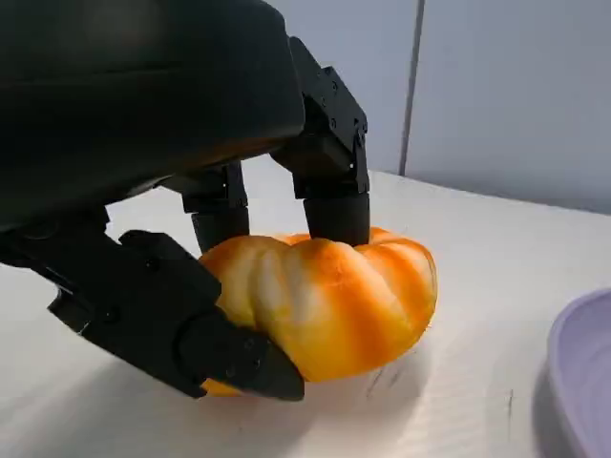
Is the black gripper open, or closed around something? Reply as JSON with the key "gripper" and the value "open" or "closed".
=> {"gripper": "closed"}
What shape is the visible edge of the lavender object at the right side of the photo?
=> A smooth, rounded curve
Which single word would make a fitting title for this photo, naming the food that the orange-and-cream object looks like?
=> Bread
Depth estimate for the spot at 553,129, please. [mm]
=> Approx. 373 mm
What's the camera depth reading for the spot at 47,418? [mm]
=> Approx. 138 mm
